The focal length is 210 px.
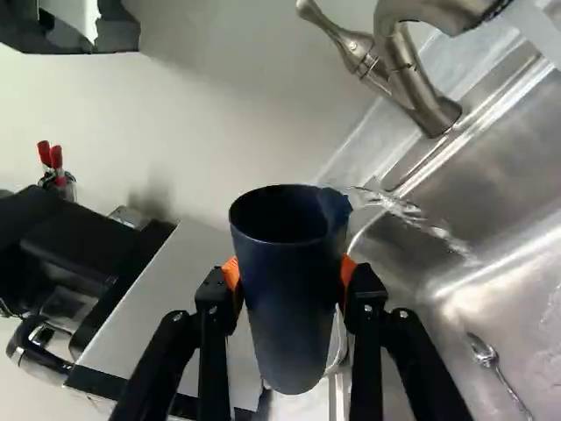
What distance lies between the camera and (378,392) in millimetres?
84

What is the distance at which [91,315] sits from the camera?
0.348 m

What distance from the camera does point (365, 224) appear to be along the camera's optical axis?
39.9cm

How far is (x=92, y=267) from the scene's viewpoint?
1.302 ft

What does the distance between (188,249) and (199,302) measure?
41.5 centimetres

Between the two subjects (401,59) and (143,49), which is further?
(143,49)

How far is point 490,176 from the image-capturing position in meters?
0.300

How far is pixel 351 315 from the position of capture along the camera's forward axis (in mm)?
127

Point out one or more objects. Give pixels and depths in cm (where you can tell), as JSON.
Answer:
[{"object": "curved silver-grey metal faucet", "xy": [415, 81], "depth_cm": 24.5}, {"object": "tall dark-blue cylindrical cup", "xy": [284, 308]}]

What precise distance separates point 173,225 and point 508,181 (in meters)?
0.670

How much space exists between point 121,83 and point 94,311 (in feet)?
1.468

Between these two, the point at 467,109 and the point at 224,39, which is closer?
the point at 467,109

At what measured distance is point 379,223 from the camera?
0.384 metres

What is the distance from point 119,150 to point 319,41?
1.731 feet

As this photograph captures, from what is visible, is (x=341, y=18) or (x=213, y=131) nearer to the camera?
(x=341, y=18)

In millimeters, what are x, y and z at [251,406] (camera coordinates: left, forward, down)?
(66, 364, 330)

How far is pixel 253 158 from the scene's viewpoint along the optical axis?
0.503 m

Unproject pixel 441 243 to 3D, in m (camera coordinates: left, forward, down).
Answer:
(-0.275, 0.377, 0.045)
